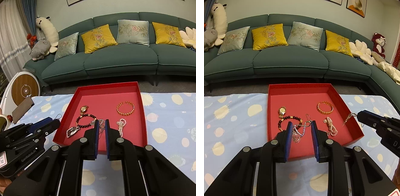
Find the depth of the surface at (67, 103).
[1] 0.27 metres
[2] 0.41 metres
-> [2]
how far is it the surface at (67, 103) to the surface at (70, 91)
[1] 0.88 metres
[2] 0.47 metres
[3] 3.15 metres
[4] 1.67 metres
-> [1]
Could you estimate how far the surface at (118, 23) is from the camera?
[1] 0.93 metres
[2] 0.55 metres
-> [1]
In this picture, how far from the camera is the surface at (140, 132)?
[1] 0.22 metres
[2] 0.12 metres
[3] 0.41 metres
-> [1]
Estimate the camera's range to the surface at (113, 164).
[1] 0.12 metres
[2] 0.08 metres
[3] 0.18 metres
-> [3]
Can you tell if the surface at (130, 145) is closer to the camera than the surface at (46, 143)?
[1] No
[2] Yes
-> [2]
